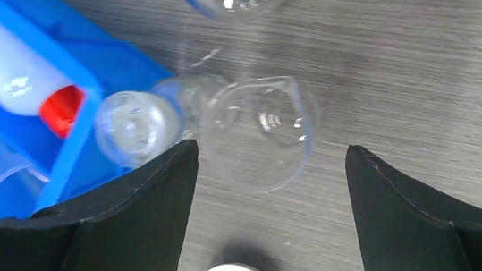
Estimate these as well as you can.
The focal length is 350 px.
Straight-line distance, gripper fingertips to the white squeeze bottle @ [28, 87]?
188 millimetres
